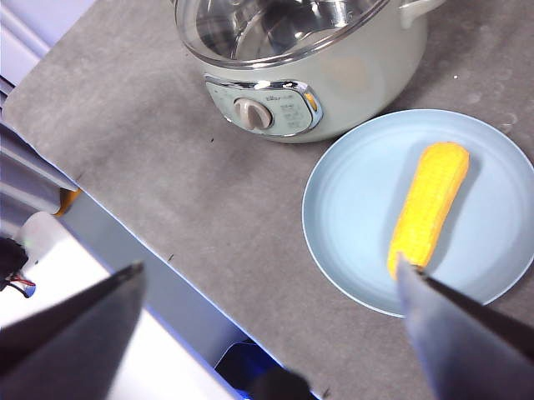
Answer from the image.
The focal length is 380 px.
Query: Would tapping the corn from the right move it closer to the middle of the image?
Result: Yes.
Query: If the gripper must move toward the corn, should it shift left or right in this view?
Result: Right.
